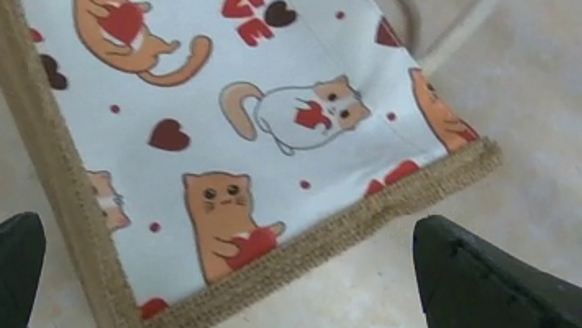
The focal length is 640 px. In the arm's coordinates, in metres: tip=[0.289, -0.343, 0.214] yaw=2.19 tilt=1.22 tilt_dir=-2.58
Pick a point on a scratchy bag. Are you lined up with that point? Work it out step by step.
Scratchy bag: pixel (228, 117)
Spot straight below the gripper: (197, 277)
Gap right in the image: about 0.012 m
Gap up in the image: about 0.063 m
Image right, in the arm's axes = (cos(yaw), sin(yaw)) = (cos(2.19), sin(2.19)) = (-0.580, 0.814)
Image up, in the arm's axes = (-sin(yaw), cos(yaw)) = (-0.814, -0.580)
Move = gap right * image right + gap up * image up = 0.012 * (-0.580, 0.814) + 0.063 * (-0.814, -0.580) = (-0.058, -0.027) m
Target = tip + move = (0.289, -0.343) + (-0.058, -0.027) = (0.231, -0.370) m
Length of the move = sqrt((-0.058)^2 + (-0.027)^2) = 0.064 m
Lined up (within 0.02 m)? 0.064 >= 0.02, so no
